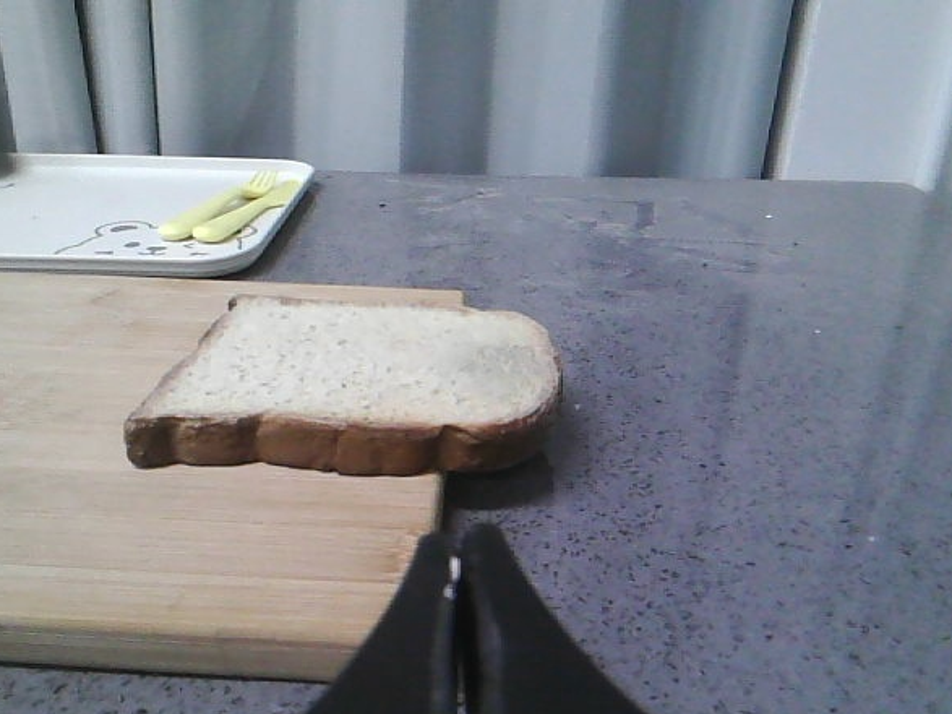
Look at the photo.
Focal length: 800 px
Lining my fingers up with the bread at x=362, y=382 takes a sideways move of 1.4 in to the left.
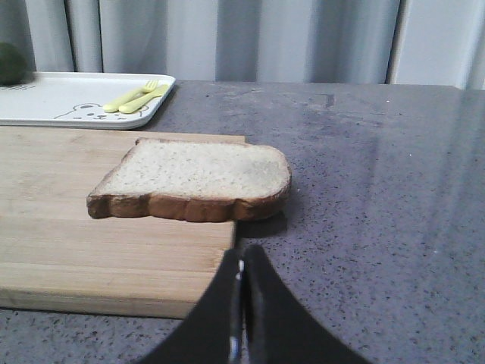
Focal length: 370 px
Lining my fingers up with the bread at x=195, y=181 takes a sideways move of 1.5 in to the left.
